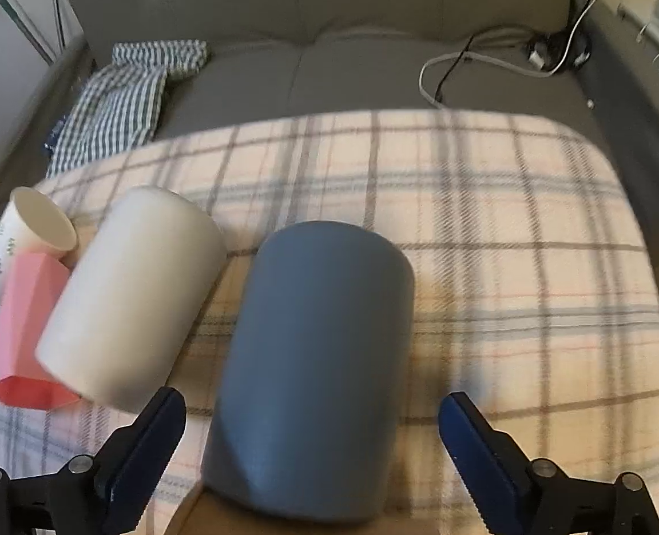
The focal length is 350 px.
**Question:** What's the camera's distance to the grey cup at (313, 369) in centimeters?
**Answer:** 10cm

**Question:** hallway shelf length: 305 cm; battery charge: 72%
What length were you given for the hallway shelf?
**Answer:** 305 cm

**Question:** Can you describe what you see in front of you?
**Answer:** A dark blue-grey cylinder lies between my two gripper fingers, with a whitish cylinder beside it on the left. Further left are a pink angular object and part of a pale cup, all on a plaid cloth. Behind them is a dark grey seat with a checked cloth on the left and some cables on the right.

**Question:** The spot at pixel (520, 127) and the spot at pixel (396, 387): which one is nearer to the camera?
**Answer:** the spot at pixel (396, 387)

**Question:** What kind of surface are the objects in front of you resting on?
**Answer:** They are resting on a cream-coloured plaid cloth.

